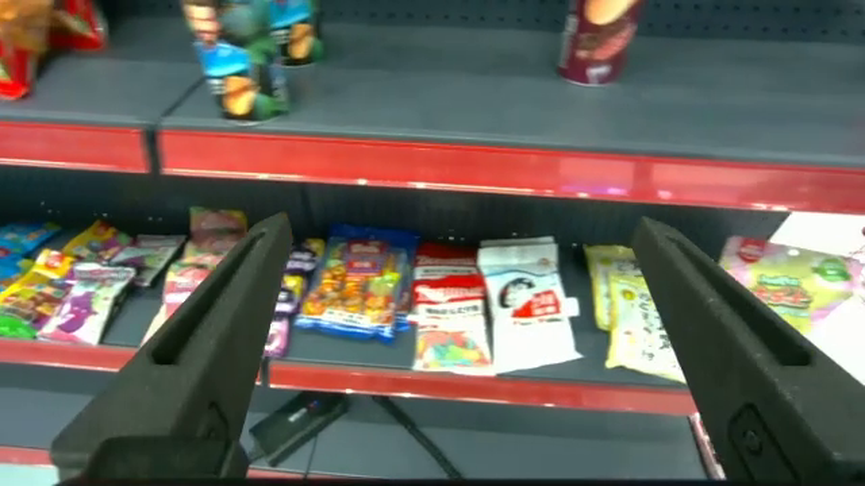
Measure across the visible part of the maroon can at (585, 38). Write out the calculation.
Actual size ≈ 6.6 cm
Endpoints: (562, 35), (628, 45)
Size in the image = √((628 - 562)² + (45 - 35)²) = 67 px
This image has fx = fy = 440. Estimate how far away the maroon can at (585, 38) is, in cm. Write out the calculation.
Depth = focal length × actual size / size in the image = 440 × 6.6 / 67 = 43.3 cm
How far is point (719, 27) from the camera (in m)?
0.571
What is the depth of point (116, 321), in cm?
74.2
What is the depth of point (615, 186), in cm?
38.4
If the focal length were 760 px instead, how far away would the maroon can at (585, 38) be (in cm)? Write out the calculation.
Depth = focal length × actual size / size in the image = 760 × 6.6 / 67 = 74.9 cm
